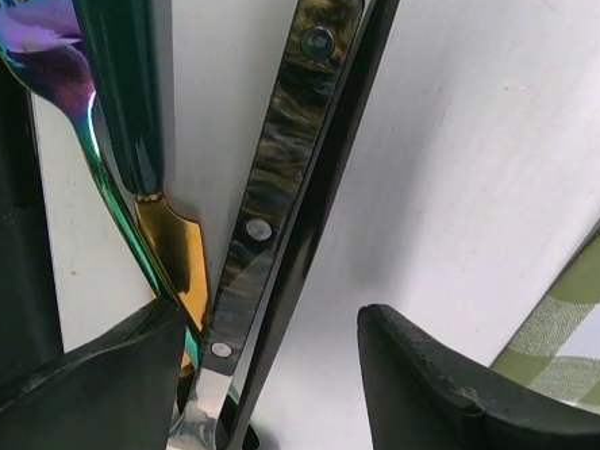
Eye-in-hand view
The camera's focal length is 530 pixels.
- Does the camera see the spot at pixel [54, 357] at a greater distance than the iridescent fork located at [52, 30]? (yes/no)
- Yes.
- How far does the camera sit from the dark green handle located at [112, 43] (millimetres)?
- About 97 millimetres.
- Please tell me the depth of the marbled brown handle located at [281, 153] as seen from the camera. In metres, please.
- About 0.115 metres.
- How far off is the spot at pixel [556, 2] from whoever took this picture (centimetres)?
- About 10.4 centimetres.
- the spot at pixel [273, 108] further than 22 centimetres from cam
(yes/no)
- No.
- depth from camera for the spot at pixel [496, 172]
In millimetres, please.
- About 129 millimetres.
